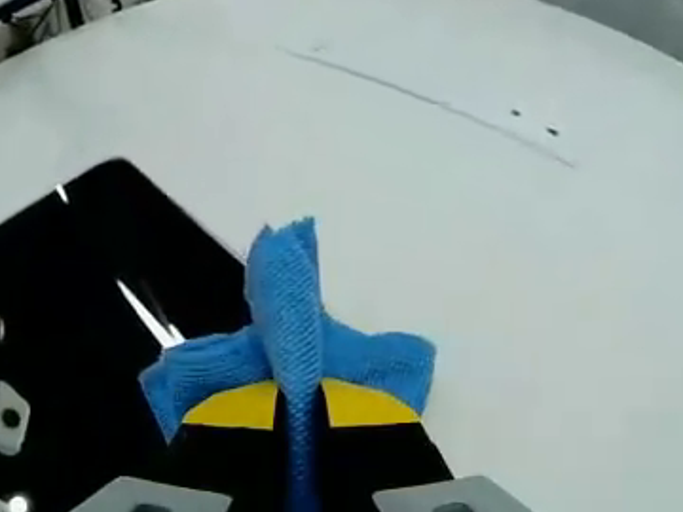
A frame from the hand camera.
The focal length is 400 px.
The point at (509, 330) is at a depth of 0.157 m.
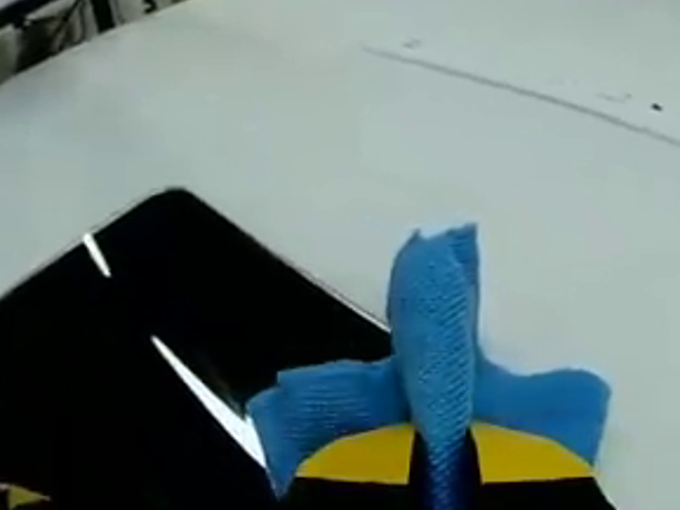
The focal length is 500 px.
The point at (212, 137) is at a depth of 0.299 m.
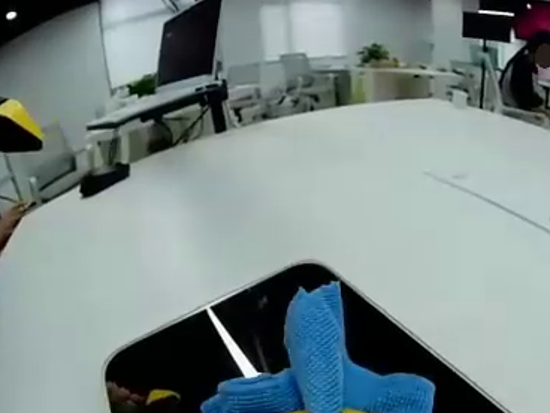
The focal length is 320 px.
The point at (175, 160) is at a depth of 0.546 m.
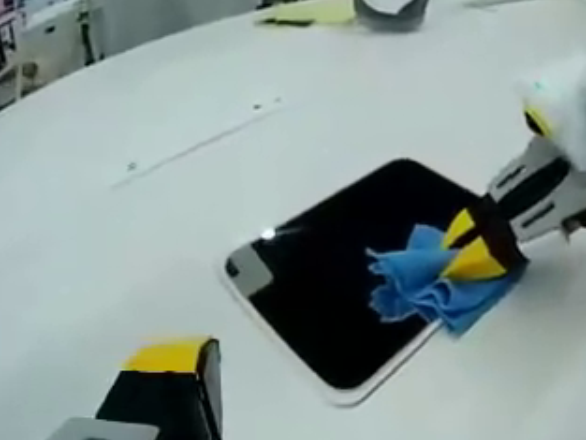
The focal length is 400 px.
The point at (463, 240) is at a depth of 0.275 m.
